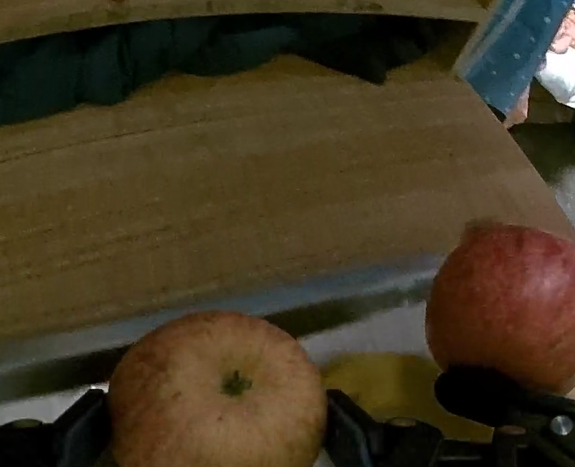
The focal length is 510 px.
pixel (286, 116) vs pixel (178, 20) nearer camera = Pixel (178, 20)
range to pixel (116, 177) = 0.245 metres
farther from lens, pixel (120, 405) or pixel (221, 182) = Pixel (221, 182)
